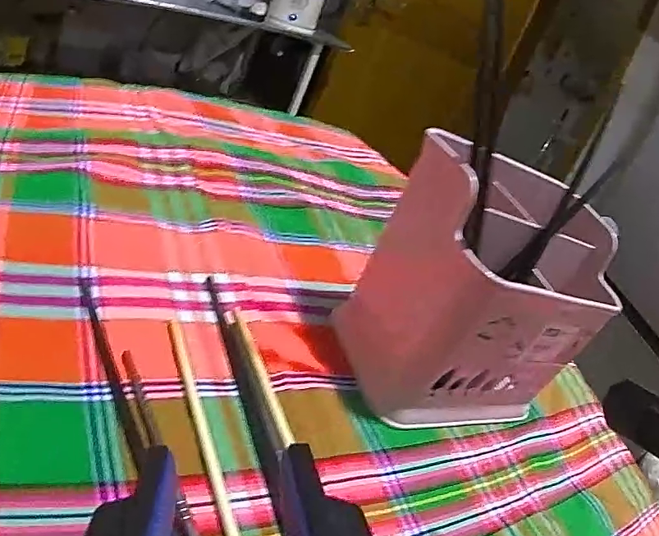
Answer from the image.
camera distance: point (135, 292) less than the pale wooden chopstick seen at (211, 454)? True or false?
False.

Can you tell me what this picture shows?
Dark and pale chopsticks lie on a colorful plaid cloth beside a pink divided holder with more dark sticks standing in it, while dark gripper fingers reach in from the bottom edge.

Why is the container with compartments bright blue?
It isn't blue; it's pink.

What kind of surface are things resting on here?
A colorful plaid cloth

